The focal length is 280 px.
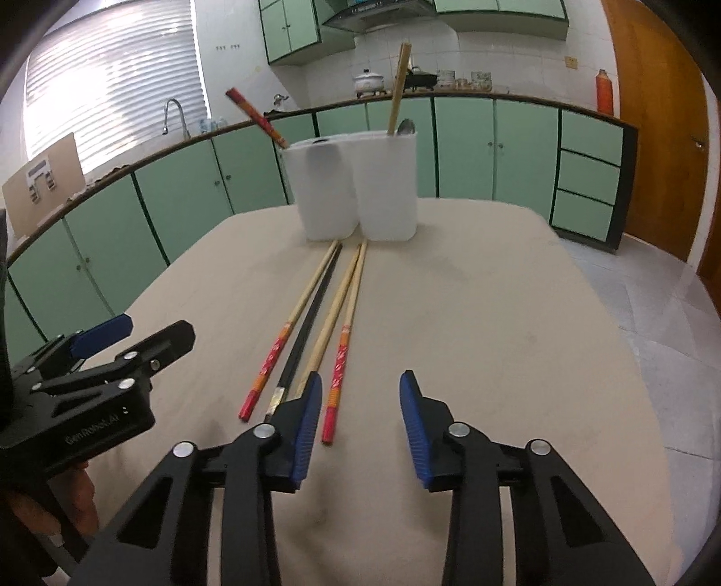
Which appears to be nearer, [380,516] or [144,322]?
[380,516]

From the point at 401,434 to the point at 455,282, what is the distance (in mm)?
147

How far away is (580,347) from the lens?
15.6 cm

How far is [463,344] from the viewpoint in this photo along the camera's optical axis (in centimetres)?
18.0

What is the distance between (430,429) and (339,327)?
13.9 cm

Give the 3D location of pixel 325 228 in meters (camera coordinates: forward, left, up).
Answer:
(0.320, 0.042, 0.093)

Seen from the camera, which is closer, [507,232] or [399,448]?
[399,448]

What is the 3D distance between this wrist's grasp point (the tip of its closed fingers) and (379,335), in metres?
0.071

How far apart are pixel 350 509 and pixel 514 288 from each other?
0.697ft

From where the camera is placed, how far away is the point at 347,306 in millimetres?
229

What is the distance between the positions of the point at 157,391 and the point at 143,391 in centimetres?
13.8

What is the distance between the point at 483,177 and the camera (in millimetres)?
1362

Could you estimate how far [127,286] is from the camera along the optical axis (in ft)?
3.485

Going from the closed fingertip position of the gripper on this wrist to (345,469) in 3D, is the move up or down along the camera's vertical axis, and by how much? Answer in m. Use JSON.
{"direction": "down", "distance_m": 0.047}

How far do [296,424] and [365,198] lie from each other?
0.833 feet

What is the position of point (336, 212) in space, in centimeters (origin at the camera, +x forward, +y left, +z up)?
(30.6, 2.8, 10.8)

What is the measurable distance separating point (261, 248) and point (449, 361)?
283mm

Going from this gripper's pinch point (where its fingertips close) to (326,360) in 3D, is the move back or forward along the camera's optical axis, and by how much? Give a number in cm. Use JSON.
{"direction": "forward", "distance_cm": 5.7}

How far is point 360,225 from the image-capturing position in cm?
34.2

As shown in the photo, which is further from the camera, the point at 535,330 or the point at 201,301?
the point at 201,301

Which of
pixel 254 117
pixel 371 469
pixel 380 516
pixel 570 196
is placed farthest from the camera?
pixel 570 196

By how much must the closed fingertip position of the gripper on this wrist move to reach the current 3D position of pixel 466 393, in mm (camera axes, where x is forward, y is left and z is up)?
(21, -61, -15)

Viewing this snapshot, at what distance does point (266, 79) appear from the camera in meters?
1.698

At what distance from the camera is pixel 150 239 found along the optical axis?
3.624ft

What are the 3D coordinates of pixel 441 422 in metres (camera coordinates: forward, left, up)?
(0.083, -0.026, -0.038)

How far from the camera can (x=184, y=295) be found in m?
0.285

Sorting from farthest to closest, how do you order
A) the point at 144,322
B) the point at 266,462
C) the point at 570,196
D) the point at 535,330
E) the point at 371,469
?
the point at 570,196 > the point at 144,322 > the point at 535,330 > the point at 371,469 > the point at 266,462
